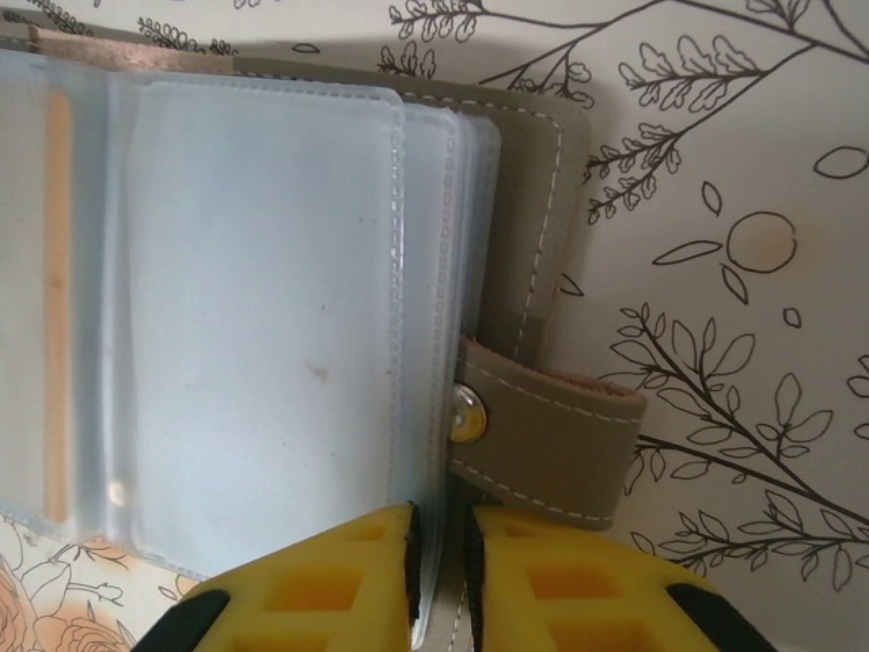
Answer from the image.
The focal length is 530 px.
Check whether the snap strap at pixel [543, 435] sits less than 5 cm away from the jaw tips.
Answer: Yes.
